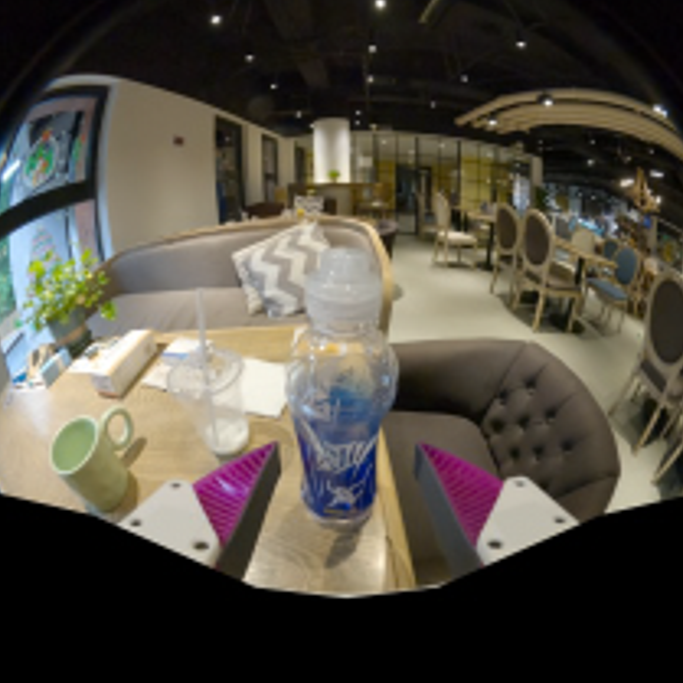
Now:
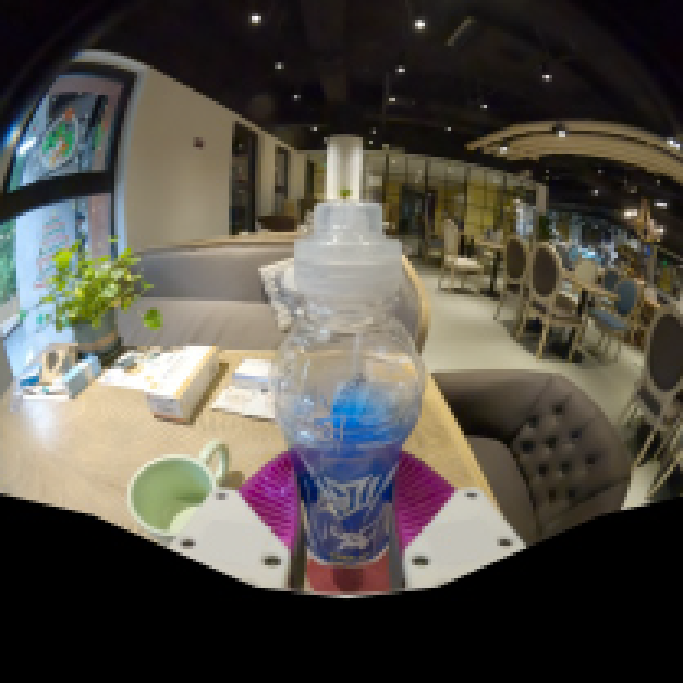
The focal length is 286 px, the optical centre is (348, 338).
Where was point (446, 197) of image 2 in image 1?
[441, 174]
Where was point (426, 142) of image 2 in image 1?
[414, 119]
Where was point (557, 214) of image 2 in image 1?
[554, 186]
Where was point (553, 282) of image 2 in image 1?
[546, 251]
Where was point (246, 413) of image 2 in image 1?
[163, 387]
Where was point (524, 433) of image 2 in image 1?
[494, 410]
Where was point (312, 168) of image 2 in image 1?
[301, 153]
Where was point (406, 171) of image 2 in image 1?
[397, 150]
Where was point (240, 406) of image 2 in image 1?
[161, 381]
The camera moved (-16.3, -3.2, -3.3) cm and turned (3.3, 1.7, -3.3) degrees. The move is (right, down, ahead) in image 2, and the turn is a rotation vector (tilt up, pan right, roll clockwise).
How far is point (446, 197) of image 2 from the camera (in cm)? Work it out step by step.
Same point in image 1: (441, 174)
Lens distortion: too large to triangulate
Estimated depth ≈ 565.8 cm
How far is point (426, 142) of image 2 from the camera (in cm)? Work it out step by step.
Same point in image 1: (414, 119)
Lens distortion: too large to triangulate
Estimated depth ≈ 466.9 cm
